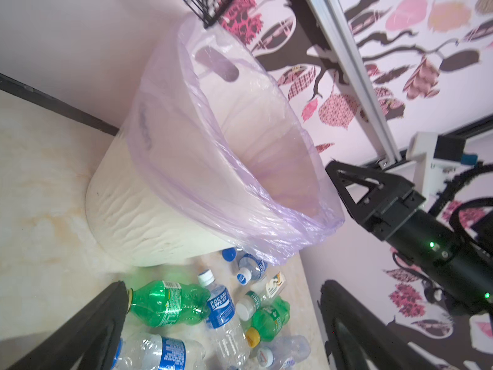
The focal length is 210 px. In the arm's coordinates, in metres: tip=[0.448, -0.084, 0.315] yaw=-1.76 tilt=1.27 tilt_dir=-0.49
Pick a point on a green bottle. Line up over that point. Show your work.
Green bottle: at (164, 303)
Where the gripper would land: (55, 335)
Gap right in the picture ≈ 0.115 m
Gap up in the picture ≈ 0.037 m
Picture right, in the arm's axes = (cos(yaw), sin(yaw)) = (cos(-1.76), sin(-1.76)) = (-0.188, -0.982)
Picture up, in the arm's axes = (-sin(yaw), cos(yaw)) = (0.982, -0.188)
Move = gap right × picture right + gap up × picture up = 0.115 × (-0.188, -0.982) + 0.037 × (0.982, -0.188) = (0.015, -0.120) m
Target = tip + move = (0.448, -0.084) + (0.015, -0.120) = (0.463, -0.204) m
Length of the move = √(0.015² + (-0.120)²) = 0.121 m
Already lined up (within 0.02 m)? 0.121 ≥ 0.02, so no
